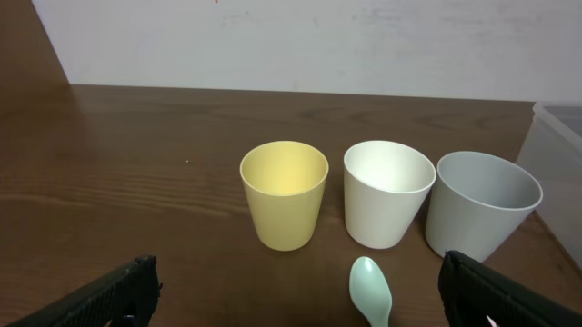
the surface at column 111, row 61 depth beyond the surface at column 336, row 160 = 184 mm
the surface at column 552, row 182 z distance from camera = 301 mm
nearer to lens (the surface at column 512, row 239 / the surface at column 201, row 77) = The surface at column 512, row 239
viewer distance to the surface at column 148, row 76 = 600 mm
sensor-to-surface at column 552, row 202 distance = 302 mm
